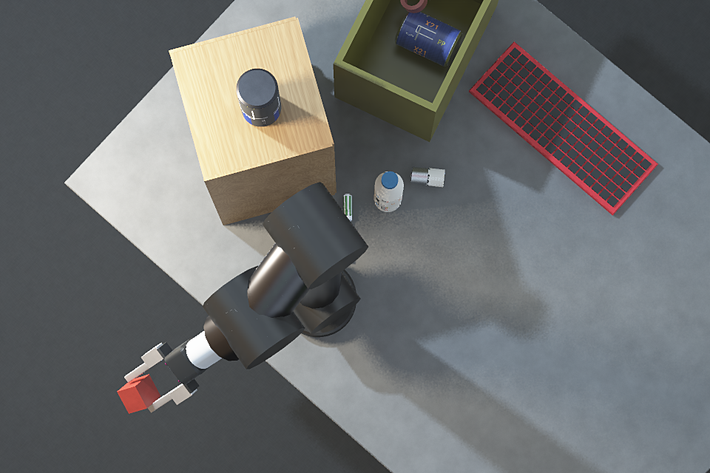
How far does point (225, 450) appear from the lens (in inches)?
148.07

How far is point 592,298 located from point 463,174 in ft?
1.099

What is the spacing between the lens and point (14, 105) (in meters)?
3.913

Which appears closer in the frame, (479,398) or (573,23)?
(479,398)

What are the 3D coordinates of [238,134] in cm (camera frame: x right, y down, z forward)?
(-19.1, -16.7, 260.1)

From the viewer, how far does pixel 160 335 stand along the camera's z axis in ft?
12.501

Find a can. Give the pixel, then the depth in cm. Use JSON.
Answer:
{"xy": [428, 38], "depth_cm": 295.3}

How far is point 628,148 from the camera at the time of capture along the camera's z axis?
2.975m

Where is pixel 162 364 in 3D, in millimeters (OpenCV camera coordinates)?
(-461, 307, 3797)

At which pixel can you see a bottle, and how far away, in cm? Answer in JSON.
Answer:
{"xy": [388, 191], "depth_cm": 283.6}

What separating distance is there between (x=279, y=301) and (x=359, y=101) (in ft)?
2.327

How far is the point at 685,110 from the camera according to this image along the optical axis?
391.3cm

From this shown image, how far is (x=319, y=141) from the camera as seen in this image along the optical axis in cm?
259.9

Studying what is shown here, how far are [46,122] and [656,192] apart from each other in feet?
5.345

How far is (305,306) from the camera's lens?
9.092 feet

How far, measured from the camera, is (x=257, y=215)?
2962 millimetres

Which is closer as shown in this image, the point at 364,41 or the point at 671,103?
the point at 364,41

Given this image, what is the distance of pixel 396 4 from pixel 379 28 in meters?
0.057
